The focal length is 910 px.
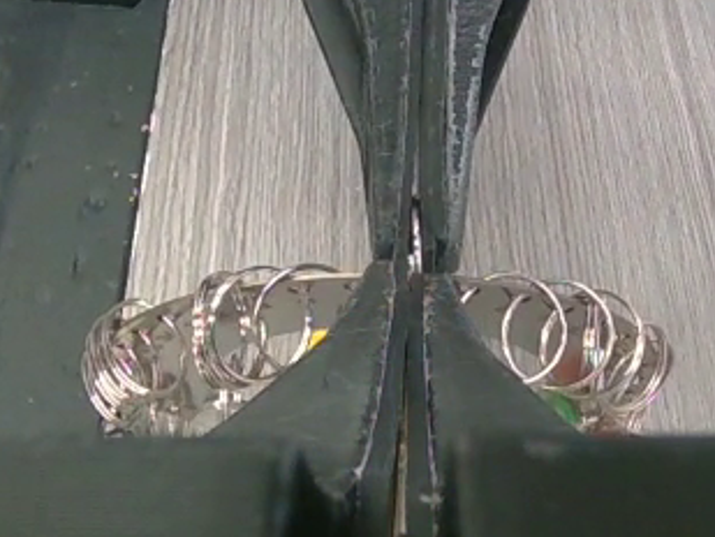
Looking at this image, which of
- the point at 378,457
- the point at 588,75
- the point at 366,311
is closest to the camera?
the point at 378,457

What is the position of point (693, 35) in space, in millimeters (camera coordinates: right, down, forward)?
(153, -106, 396)

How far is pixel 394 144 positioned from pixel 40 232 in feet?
0.708

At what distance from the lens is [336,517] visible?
0.047 meters

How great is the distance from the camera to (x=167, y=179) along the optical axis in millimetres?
350

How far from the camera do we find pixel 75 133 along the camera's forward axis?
356 millimetres

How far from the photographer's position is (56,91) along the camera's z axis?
0.364 meters

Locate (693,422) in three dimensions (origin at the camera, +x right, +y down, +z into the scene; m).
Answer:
(0.120, 0.055, 0.323)

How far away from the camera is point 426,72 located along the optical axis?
0.156m

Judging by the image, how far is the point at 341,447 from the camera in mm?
80

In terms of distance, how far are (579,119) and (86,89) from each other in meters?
0.202

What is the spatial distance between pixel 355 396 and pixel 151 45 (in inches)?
12.39

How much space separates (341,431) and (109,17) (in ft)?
1.108

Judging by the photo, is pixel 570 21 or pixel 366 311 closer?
pixel 366 311

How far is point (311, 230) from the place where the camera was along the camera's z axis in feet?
1.125

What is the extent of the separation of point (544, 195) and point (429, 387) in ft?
0.887

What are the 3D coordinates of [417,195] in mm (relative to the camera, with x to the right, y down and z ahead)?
(11, -13, 162)

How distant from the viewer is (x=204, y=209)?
0.345m

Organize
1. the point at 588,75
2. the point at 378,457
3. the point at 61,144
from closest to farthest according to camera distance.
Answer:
1. the point at 378,457
2. the point at 61,144
3. the point at 588,75

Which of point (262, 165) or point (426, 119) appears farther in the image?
point (262, 165)

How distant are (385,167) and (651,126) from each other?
247mm

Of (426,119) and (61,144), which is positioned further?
(61,144)

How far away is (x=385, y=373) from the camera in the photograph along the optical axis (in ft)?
0.331
